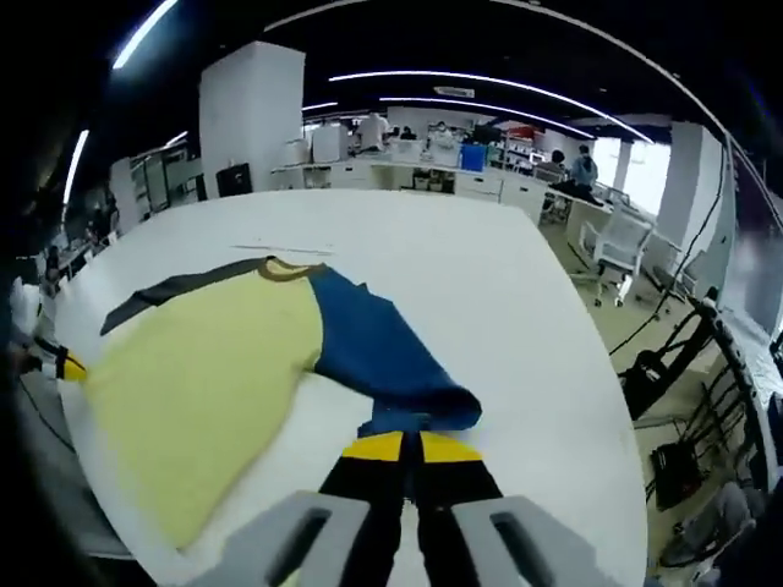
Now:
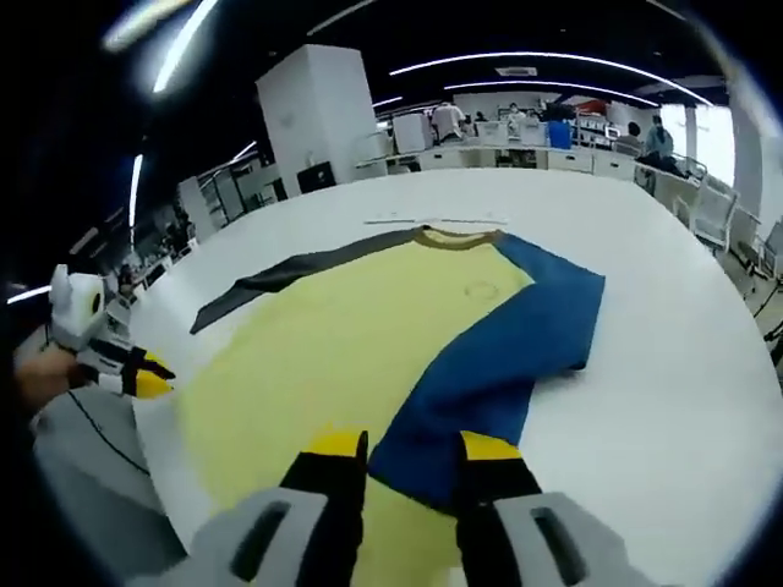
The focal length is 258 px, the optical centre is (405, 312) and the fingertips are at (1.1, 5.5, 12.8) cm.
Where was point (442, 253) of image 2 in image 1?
[270, 285]
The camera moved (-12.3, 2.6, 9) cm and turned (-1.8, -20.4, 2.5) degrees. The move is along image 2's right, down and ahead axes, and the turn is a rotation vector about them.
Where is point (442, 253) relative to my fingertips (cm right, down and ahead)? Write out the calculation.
In image 1: (270, 285)
Lens distortion: too large to triangulate
Depth ~ 32.8 cm
Right of the camera ~ 4.8 cm
Down from the camera ~ -7.7 cm
From the fingertips = (right, down, depth) - fingertips = (4.8, -7.7, 32.8) - (1.1, 5.5, 12.8) = (3.7, -13.2, 20.0) cm
Would the fingertips close on that exact spot? no
